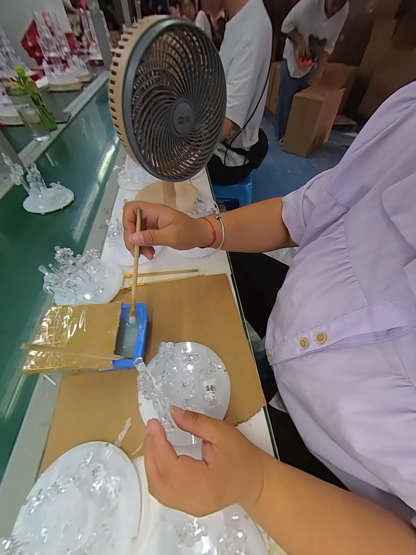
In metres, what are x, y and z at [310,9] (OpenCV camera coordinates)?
(0.852, -2.224, 1.667)

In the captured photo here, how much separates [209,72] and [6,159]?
1.748ft

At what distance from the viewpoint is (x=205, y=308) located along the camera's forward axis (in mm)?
383

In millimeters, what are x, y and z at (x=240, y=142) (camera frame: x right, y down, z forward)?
(155, -634, 946)

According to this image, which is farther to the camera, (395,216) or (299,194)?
(299,194)

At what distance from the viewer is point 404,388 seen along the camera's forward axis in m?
0.157

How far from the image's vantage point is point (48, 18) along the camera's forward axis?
5.118 ft

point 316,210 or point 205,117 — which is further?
point 205,117

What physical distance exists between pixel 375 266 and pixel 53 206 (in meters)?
0.755

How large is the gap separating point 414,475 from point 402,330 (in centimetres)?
10.5

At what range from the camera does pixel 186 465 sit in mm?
173

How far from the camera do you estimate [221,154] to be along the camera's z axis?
1.048 m

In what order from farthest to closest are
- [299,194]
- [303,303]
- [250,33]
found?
[250,33] > [299,194] > [303,303]

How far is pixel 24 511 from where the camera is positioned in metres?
0.221

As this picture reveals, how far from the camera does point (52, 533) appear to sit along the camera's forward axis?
0.680 feet

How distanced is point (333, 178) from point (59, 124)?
135.8cm

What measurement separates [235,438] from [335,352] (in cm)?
14.0

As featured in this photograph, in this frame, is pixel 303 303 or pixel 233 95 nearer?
pixel 303 303

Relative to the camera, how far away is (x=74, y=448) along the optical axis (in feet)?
0.837

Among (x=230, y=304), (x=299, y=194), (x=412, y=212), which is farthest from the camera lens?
(x=230, y=304)

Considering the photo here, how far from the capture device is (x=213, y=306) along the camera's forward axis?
387 mm

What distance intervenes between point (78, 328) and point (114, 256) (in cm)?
18.3

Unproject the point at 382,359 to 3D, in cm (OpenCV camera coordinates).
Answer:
(15.3, 7.2, 17.6)
